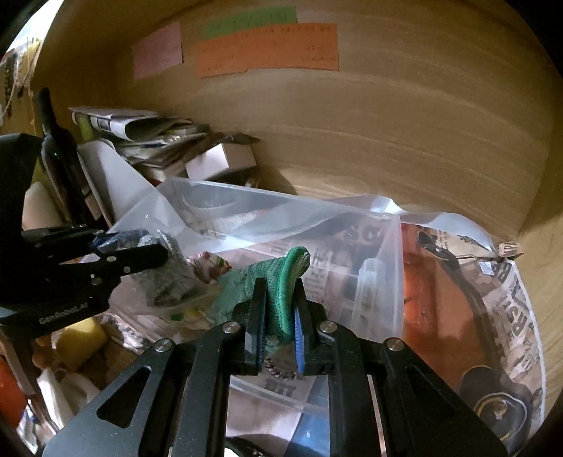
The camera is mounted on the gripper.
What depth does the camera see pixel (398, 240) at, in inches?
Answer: About 5.8 inches
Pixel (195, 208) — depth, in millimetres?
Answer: About 270 millimetres
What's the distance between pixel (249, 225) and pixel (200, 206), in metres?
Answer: About 0.071 metres
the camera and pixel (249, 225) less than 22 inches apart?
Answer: Yes
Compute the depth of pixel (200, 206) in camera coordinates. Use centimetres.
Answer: About 26.6 centimetres
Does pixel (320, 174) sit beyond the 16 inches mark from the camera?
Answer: No
